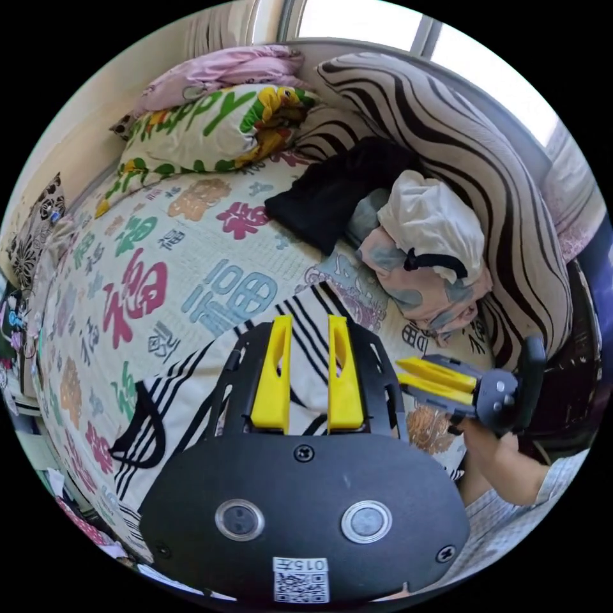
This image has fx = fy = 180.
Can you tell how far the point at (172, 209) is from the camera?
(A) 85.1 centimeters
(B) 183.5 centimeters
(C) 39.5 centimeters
C
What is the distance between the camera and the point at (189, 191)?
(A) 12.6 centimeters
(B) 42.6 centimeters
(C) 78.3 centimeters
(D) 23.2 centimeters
B
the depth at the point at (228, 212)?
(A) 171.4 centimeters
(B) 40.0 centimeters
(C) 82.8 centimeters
B
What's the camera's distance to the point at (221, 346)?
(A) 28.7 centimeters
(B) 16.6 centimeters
A
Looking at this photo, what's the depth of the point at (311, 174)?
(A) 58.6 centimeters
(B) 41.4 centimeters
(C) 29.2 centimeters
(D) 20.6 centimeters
B
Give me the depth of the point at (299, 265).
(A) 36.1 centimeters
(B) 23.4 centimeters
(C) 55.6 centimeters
A
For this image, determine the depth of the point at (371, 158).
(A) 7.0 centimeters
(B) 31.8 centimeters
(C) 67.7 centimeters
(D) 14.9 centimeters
B
